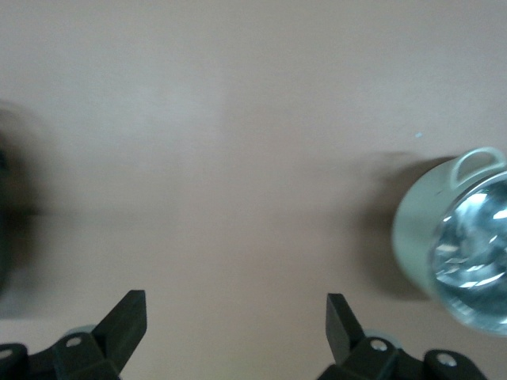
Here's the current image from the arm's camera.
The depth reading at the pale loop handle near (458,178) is 42.2 centimetres.
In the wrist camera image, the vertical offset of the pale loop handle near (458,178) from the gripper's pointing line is 6.0 centimetres up.
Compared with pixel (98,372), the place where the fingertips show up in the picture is higher.
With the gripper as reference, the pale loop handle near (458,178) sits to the right.
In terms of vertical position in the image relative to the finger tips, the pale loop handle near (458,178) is further up.
